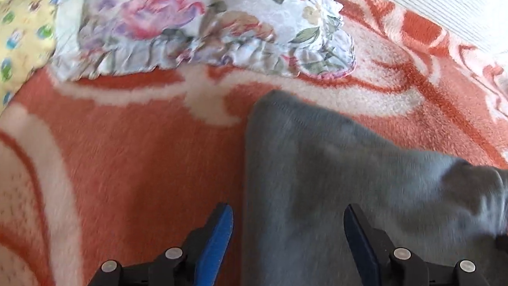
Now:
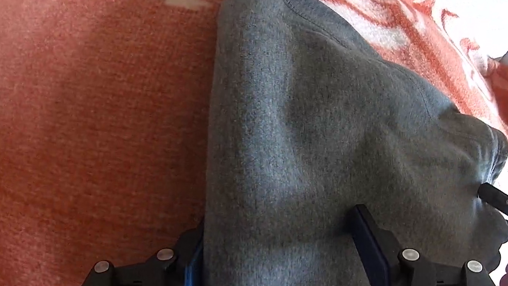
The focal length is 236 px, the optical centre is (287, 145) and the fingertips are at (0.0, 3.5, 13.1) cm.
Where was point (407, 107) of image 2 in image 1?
[397, 186]
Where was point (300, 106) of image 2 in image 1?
[307, 206]
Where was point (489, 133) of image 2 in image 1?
[497, 180]
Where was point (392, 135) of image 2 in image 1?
[383, 213]
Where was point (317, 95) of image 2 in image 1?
[316, 196]
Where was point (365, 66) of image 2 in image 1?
[353, 165]
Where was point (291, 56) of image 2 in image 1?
[299, 169]
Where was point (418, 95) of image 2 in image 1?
[409, 170]
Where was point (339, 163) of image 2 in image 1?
[339, 239]
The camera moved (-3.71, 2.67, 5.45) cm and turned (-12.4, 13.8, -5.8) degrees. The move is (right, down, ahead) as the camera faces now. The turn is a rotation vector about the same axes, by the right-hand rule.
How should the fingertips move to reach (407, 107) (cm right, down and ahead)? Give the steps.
In image 1: (397, 186)
Lens distortion: large, but it mostly cancels out here
Corrected for the turn = (397, 186) rotated by (12.4, -13.8, 5.8) degrees = (331, 140)
Parallax in x = 331 - 407 = -76 px
Pixels from centre = 331 - 287 = 44 px
Depth = (focal length · move right - pixels from centre · move ahead) / parallax = (236 · (-3.71) - 44 · 5.45) / (-76) = (-875.56 - 239.8) / (-76) = -1115.36 / (-76) = 14.7 cm
Right of the camera ≈ 8.3 cm
Down from the camera ≈ -2.6 cm
From the fingertips = (right, down, depth) - fingertips = (8.3, -2.6, 14.7) - (0.0, 3.5, 13.1) = (8.3, -6.1, 1.6) cm
Between the fingers? no
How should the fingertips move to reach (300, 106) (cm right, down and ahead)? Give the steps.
In image 1: (307, 206)
Lens distortion: small
Corrected for the turn = (307, 206) rotated by (12.4, -13.8, 5.8) degrees = (246, 153)
Parallax in x = 246 - 300 = -54 px
Pixels from centre = 246 - 287 = -41 px
Depth = (focal length · move right - pixels from centre · move ahead) / parallax = (236 · (-3.71) - (-41) · 5.45) / (-54) = (-875.56 - (-223.45)) / (-54) = -652.11 / (-54) = 12.1 cm
Right of the camera = (x - centre x) · depth / focal length = (300 - 287) · 12.1 / 236 = 0.7 cm
Down from the camera = (y - centre y) · depth / focal length = (106 - 145) · 12.1 / 236 = -2.0 cm
From the fingertips = (right, down, depth) - fingertips = (0.7, -2.0, 12.1) - (0.0, 3.5, 13.1) = (0.7, -5.5, -1.0) cm
Between the fingers? no
